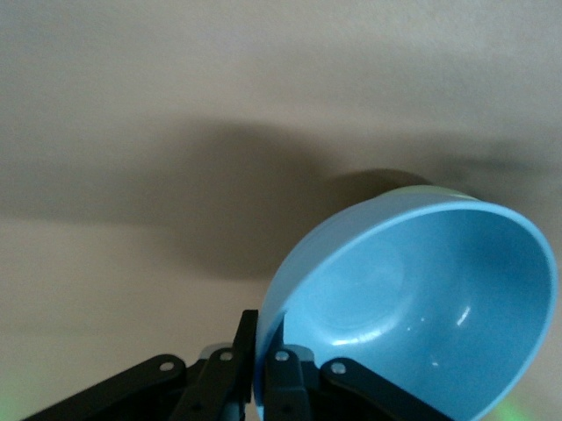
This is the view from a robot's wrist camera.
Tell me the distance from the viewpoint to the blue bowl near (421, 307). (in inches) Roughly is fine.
Around 8 in.
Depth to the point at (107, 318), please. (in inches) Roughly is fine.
Roughly 12 in.
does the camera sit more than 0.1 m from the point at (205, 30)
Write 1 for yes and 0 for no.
1
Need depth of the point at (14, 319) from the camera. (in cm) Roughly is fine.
Estimated at 29 cm.
